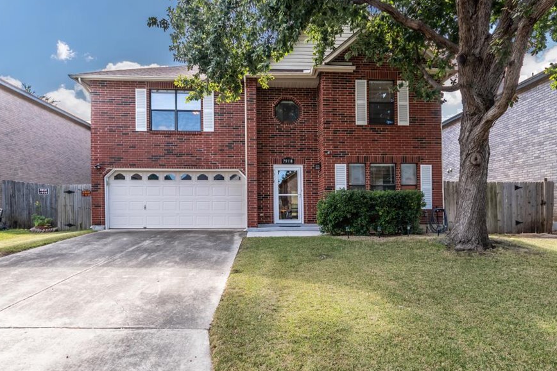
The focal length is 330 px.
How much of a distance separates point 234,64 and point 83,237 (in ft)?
23.0

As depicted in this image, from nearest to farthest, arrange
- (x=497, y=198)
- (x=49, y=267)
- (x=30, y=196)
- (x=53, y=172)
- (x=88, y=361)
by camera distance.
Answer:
1. (x=88, y=361)
2. (x=49, y=267)
3. (x=497, y=198)
4. (x=30, y=196)
5. (x=53, y=172)

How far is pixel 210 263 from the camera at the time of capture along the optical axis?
263 inches

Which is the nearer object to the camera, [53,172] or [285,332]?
[285,332]

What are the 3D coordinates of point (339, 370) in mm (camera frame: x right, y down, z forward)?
(507, 1528, 2582)

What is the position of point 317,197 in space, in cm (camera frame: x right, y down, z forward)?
(146, 47, 1197)

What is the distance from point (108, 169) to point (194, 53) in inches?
265

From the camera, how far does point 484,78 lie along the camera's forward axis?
23.0ft

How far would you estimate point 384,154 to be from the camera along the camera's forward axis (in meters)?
11.2

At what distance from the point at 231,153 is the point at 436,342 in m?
10.3

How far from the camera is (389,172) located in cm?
1125

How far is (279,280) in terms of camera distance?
5.16 m

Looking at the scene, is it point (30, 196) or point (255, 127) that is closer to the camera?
point (255, 127)

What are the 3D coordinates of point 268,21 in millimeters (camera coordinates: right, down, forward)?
(-164, -3210, 6813)

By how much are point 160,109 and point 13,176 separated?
26.7ft

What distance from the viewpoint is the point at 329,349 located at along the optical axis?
290cm

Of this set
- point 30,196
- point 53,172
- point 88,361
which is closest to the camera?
point 88,361

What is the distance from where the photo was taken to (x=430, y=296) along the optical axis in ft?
13.9

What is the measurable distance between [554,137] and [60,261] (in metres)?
15.6

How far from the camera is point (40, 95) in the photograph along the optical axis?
124 ft

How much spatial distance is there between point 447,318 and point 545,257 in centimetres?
446

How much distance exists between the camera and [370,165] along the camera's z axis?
11196 millimetres

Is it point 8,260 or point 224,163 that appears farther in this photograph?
point 224,163
